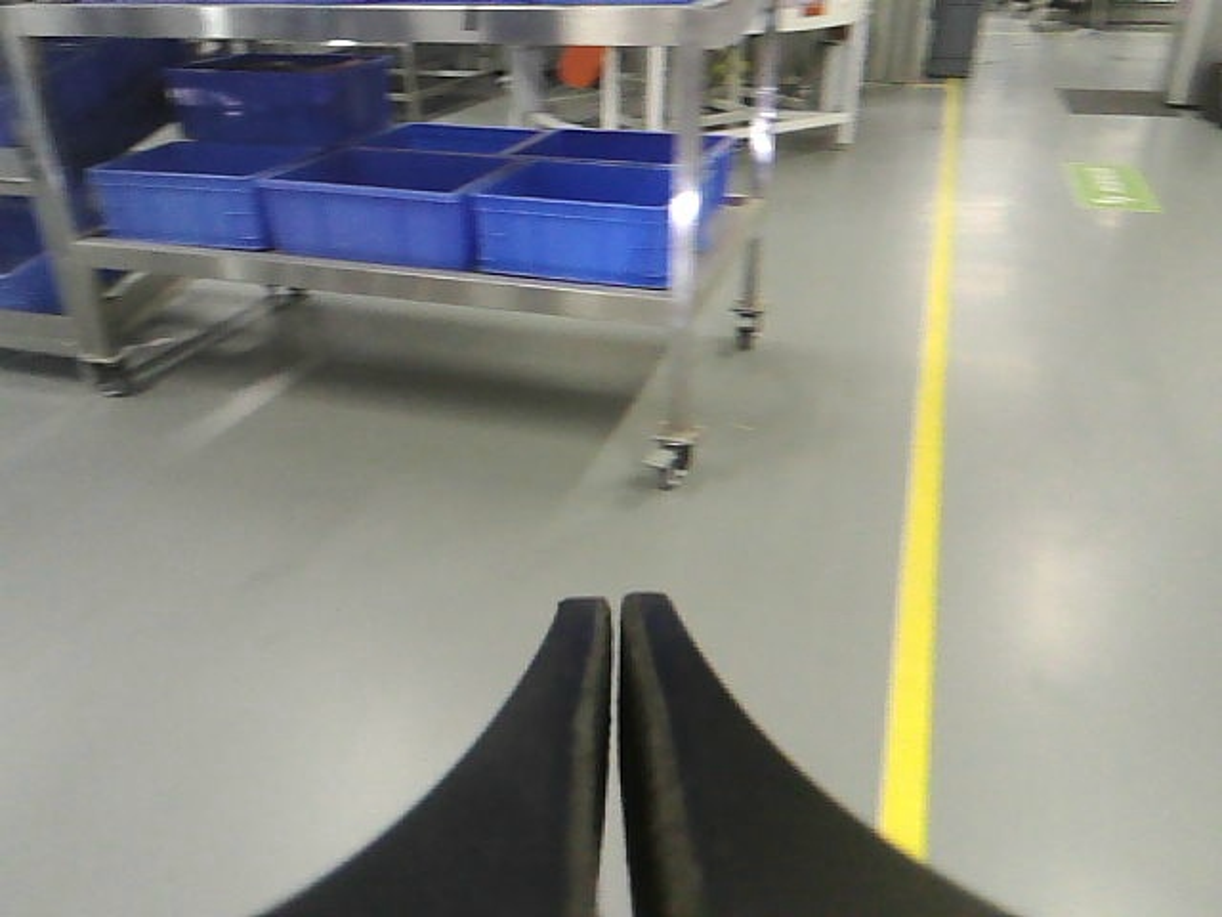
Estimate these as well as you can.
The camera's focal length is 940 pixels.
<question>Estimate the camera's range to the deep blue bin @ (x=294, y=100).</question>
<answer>229.5 centimeters.</answer>
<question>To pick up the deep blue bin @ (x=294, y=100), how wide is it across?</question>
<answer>21.4 centimeters.</answer>
